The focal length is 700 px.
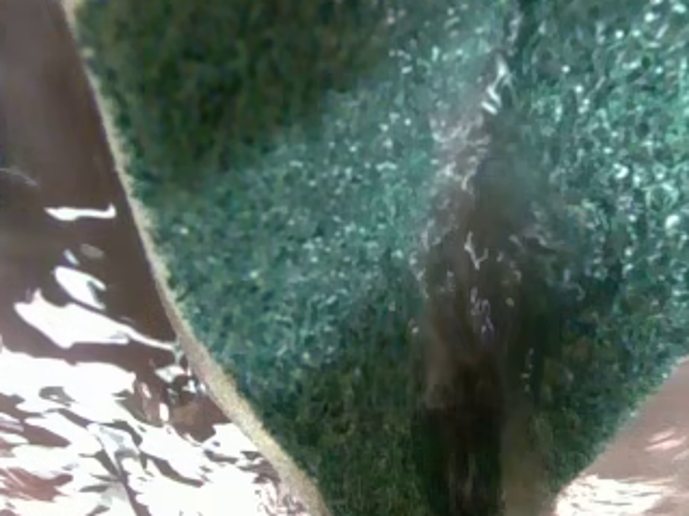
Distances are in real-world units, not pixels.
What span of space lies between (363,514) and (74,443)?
0.145 ft

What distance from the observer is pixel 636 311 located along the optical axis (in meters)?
0.086

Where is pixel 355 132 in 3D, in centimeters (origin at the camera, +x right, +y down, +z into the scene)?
(0.1, -1.3, 7.6)

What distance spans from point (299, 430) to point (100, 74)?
46 millimetres

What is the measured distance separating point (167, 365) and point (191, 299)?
0.016 m

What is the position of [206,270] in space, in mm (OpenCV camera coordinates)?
(-15, 1, 82)

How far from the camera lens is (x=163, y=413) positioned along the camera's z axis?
99 millimetres

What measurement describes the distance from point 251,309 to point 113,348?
0.073 feet

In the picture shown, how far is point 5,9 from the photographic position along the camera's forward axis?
0.073m

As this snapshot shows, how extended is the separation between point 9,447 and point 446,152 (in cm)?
7.3

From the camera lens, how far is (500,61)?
0.075 metres

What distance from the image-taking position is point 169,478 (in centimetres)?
10.5

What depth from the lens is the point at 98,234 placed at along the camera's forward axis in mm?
86

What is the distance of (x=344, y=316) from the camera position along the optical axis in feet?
0.279

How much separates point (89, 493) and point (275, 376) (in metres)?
0.041

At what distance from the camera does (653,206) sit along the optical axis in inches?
3.12

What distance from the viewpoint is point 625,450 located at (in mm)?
106

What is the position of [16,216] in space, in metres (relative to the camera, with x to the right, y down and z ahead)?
(-0.037, -0.005, 0.084)
